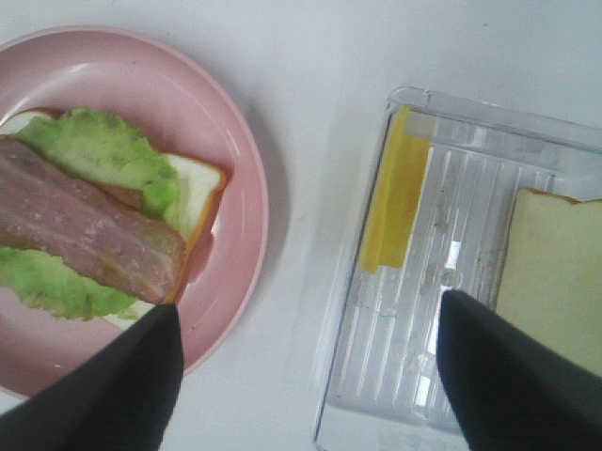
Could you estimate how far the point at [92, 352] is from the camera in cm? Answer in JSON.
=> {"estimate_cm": 28.2}
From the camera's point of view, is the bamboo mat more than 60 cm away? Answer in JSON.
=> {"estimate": null}
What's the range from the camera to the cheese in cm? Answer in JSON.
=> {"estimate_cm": 27.6}
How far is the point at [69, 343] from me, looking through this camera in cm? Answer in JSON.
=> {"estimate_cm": 28.2}
